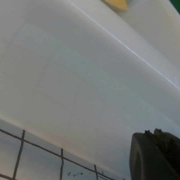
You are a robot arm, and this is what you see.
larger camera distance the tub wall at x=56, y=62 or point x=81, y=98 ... Point x=81, y=98
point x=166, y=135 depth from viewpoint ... 4.4 in
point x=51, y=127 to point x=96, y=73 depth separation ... 2.9 in
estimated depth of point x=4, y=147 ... 8.2 in
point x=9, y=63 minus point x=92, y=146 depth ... -3.4 in
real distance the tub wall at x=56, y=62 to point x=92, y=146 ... 5.1 in
